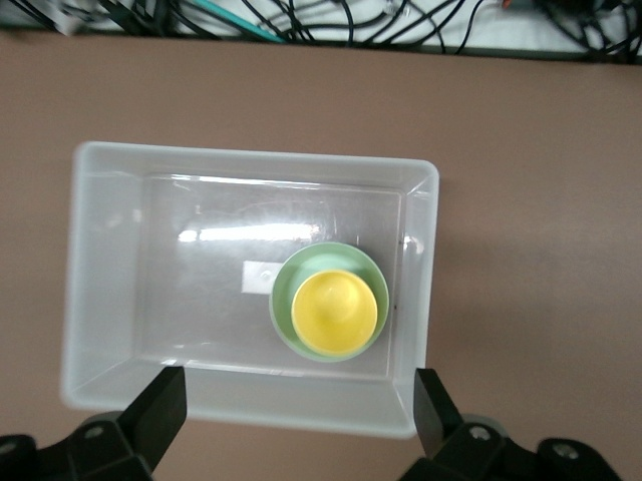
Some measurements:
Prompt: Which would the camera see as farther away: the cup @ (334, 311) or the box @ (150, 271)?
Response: box

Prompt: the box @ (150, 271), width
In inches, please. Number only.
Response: 12.7

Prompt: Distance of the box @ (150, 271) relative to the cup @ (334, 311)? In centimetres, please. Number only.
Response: 22.0

